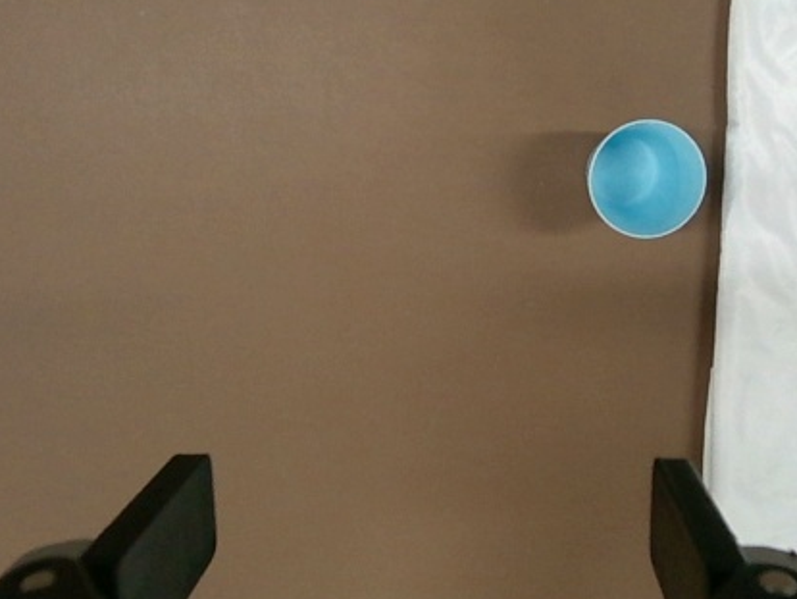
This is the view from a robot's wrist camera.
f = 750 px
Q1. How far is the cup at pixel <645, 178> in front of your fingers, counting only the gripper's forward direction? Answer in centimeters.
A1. 40.2 centimeters.

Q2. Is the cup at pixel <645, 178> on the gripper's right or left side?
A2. It's right for the cup at pixel <645, 178>.

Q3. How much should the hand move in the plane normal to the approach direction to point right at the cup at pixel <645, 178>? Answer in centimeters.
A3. Move the gripper 13.4 centimeters right and 6.2 centimeters up.

